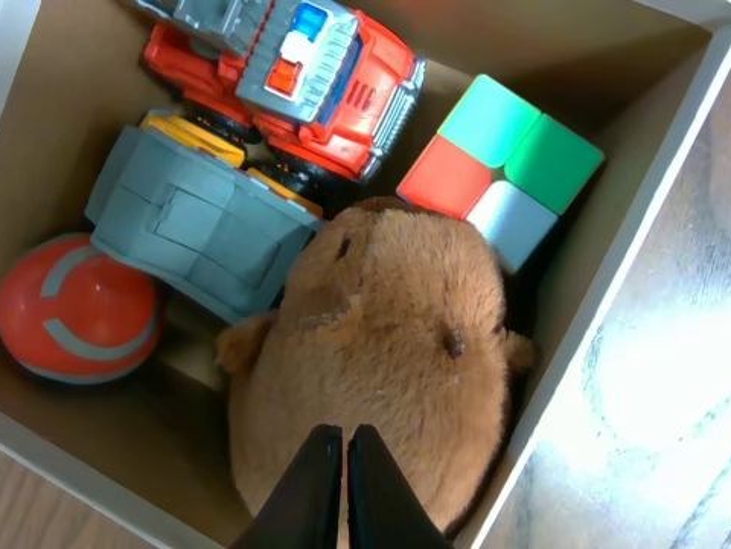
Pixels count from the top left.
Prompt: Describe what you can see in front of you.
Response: I see an open box holding a brown plush toy, a red toy truck, a grey and yellow toy vehicle, a coloured cube and a red ball with grey stripes.

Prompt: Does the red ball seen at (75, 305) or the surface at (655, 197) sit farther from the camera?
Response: The farther one is the red ball seen at (75, 305).

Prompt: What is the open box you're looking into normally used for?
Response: Holding and storing things

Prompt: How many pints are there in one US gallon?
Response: 8 pints

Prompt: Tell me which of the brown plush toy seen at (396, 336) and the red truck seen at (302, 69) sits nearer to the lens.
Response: The brown plush toy is nearer the lens.

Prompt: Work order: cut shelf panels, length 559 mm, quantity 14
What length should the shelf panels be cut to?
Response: The shelf panels should be cut to 559 mm.

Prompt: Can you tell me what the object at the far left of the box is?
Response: It is a red ball with grey stripes.

